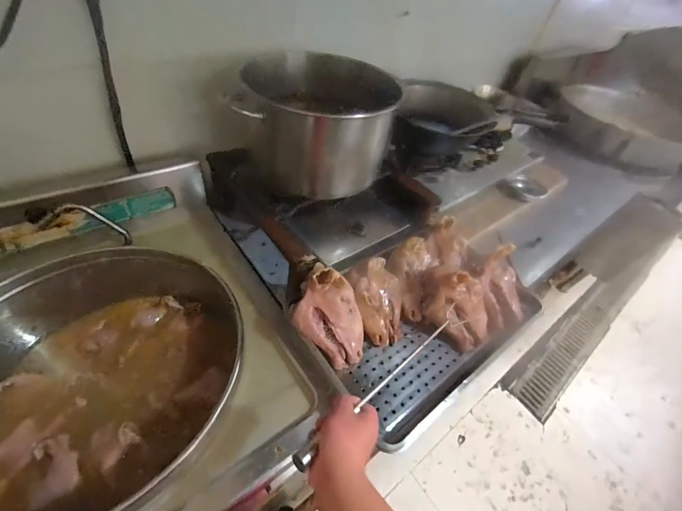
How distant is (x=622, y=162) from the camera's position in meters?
1.549

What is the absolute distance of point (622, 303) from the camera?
6.245ft

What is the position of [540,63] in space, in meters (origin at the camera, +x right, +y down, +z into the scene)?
(1.083, -1.040, 1.709)

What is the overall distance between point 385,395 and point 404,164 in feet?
2.379

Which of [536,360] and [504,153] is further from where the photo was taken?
[536,360]

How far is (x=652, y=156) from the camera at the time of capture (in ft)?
4.847

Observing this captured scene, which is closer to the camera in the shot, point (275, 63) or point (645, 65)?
point (275, 63)

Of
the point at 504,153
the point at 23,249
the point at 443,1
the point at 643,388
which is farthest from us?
the point at 443,1

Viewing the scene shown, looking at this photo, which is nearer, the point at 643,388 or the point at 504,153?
the point at 504,153

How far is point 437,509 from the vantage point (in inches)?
47.02

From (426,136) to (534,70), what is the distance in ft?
3.878

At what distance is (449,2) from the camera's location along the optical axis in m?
1.734

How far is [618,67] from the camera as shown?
1.793 m

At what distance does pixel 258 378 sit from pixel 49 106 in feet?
2.651

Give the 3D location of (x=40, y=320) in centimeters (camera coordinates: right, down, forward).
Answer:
(-76.8, 16.7, 80.7)

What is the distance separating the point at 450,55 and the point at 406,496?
2.245 m

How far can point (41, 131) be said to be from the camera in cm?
75.9

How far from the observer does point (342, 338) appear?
66.5 centimetres

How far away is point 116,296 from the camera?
92.3 cm

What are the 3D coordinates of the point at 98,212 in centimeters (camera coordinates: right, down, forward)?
(-63.3, -11.1, 82.4)

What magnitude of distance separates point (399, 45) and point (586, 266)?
1703 mm

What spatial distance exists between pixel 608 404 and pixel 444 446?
2.917ft

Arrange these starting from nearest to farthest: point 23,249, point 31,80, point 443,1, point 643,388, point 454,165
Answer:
point 31,80 → point 23,249 → point 454,165 → point 643,388 → point 443,1
